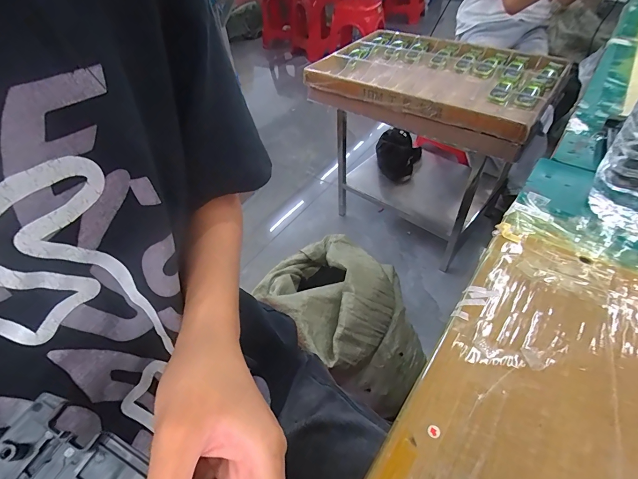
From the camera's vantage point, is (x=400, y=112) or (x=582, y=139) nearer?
(x=582, y=139)

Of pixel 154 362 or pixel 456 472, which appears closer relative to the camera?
pixel 456 472

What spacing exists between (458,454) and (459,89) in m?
0.949

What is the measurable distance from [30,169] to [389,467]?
0.713ft

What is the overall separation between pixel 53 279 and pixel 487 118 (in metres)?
0.846

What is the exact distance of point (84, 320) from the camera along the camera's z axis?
211 mm

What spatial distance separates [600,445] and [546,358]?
4.4 cm

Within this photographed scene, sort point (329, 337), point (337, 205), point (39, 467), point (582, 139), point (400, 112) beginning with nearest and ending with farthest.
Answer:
1. point (39, 467)
2. point (582, 139)
3. point (329, 337)
4. point (400, 112)
5. point (337, 205)

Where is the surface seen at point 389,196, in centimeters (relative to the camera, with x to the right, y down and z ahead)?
(28.4, -17.4, 138.7)

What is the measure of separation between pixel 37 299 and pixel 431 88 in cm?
100.6

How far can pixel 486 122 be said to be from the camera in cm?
78.4

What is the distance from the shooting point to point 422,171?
1.398 meters

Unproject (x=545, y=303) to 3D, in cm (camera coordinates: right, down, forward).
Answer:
(14.6, 4.1, 22.2)

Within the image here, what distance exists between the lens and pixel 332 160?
68.19 inches

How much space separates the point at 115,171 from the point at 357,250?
2.497 feet

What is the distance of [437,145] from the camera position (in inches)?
57.07

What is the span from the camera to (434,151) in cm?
147.4

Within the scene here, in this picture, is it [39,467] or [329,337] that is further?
[329,337]

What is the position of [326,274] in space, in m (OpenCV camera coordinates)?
(0.024, 0.109, 1.080)

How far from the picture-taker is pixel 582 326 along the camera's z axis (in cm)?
20.9

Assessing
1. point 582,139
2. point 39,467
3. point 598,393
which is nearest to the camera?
point 39,467

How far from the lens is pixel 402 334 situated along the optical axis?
32.77 inches

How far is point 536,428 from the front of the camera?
0.572 ft
